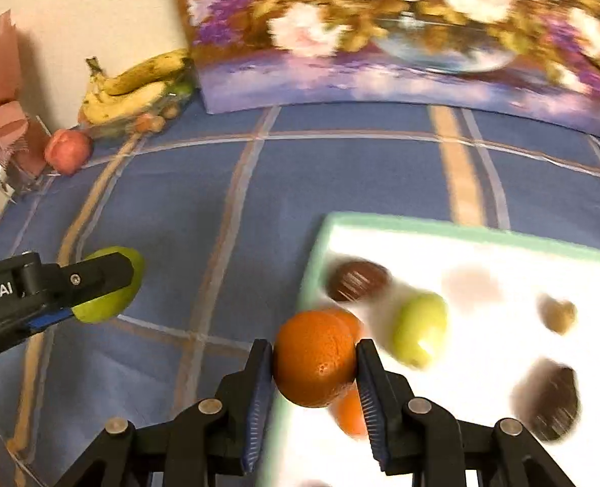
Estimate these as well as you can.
How far does the green fruit at pixel <115, 297> lie from the point of view of this shot, in millimetres? Tell me briefly. Answer: 119 millimeters or so.
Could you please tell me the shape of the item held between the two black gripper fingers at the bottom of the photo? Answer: It is round, like a ball.
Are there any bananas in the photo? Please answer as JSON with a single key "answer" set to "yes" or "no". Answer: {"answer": "yes"}
I want to know how far the dark brown fruit at pixel <358, 281> is from the camera. Measure in millimetres. Tell me briefly. Answer: Roughly 187 millimeters from the viewpoint.
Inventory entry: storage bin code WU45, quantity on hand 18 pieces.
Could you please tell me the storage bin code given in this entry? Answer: WU45
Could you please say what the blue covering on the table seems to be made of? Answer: It seems to be made of woven fabric.
Distance of the dark brown fruit at pixel <358, 281> relative to the green fruit at pixel <115, 297>, in millimetres? Tell me briefly. Answer: I'd say 136 millimeters.
What's the distance to the spot at <511, 86> from the camera position, in millimetres? Tell me briefly. Answer: I'd say 274 millimeters.
